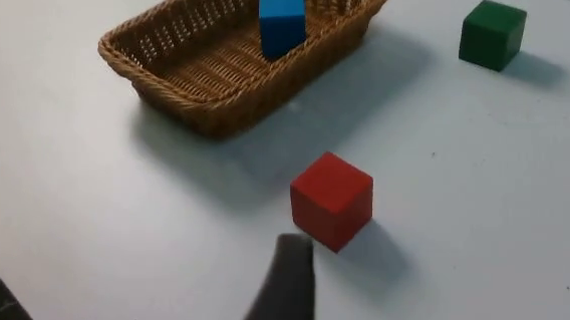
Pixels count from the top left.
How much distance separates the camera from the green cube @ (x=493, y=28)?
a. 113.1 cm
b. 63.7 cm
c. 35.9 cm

b

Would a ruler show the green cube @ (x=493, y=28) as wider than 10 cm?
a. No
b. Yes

a

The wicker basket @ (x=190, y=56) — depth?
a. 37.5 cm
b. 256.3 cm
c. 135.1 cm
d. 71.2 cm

d

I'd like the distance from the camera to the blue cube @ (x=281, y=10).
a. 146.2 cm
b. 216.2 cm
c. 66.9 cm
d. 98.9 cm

c

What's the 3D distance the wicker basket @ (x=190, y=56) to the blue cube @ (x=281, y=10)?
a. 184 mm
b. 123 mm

b

